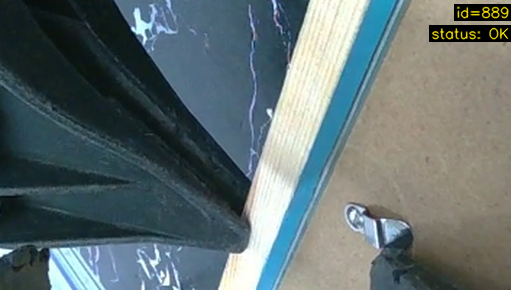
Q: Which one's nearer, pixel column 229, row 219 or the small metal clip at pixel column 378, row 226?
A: small metal clip at pixel column 378, row 226
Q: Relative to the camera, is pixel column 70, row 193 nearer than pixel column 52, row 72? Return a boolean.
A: False
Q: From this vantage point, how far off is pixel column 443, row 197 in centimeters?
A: 12.9
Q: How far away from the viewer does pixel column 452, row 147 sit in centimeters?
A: 12.3
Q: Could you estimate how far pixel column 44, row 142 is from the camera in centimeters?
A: 16.3
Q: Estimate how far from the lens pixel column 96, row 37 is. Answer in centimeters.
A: 15.9
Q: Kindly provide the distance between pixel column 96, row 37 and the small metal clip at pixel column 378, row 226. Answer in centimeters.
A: 8.4
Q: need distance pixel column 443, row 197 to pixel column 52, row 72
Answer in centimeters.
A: 9.1
